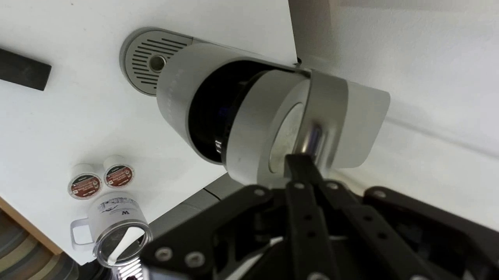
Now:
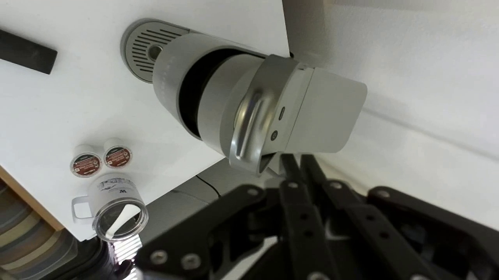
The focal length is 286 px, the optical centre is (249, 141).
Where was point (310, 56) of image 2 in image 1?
[317, 61]
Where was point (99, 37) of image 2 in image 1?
[96, 49]
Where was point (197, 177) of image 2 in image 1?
[204, 190]
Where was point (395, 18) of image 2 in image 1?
[407, 19]
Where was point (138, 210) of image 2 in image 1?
[142, 232]
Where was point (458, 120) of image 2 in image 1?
[478, 125]
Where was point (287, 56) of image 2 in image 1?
[294, 62]
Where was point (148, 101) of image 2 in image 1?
[150, 114]
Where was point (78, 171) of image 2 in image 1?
[76, 193]
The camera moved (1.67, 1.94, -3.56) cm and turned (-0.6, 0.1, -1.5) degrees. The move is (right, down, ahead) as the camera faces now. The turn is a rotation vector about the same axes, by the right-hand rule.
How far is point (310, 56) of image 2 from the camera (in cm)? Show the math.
In image 1: (317, 61)
Lens distortion: small
Corrected for the turn = (317, 61) rotated by (0.6, -0.1, 1.5) degrees = (319, 60)
Shift in x = 319 - 310 = 9 px, too small to triangulate
Estimated depth: about 93.6 cm
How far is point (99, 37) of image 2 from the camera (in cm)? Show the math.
In image 1: (96, 49)
Lens distortion: small
Corrected for the turn = (96, 49) rotated by (0.6, -0.1, 1.5) degrees = (97, 42)
Shift in y = 42 - 37 = 5 px, too small to triangulate
Estimated depth: about 46.6 cm
